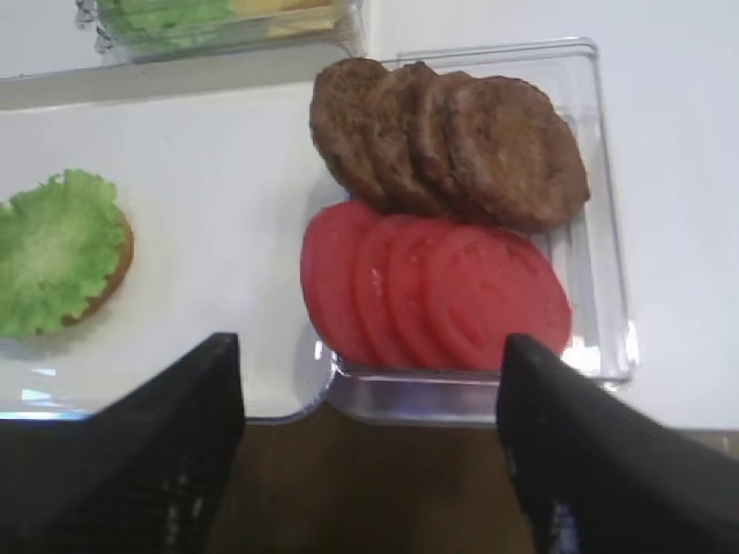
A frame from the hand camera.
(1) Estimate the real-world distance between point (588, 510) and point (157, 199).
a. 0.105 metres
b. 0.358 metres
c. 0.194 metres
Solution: b. 0.358 metres
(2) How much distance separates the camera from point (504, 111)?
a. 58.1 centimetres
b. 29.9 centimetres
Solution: b. 29.9 centimetres
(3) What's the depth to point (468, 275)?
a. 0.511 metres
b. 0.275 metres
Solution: b. 0.275 metres
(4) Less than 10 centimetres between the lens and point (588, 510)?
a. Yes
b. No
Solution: a. Yes
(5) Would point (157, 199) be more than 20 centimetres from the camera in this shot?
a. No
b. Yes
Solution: b. Yes
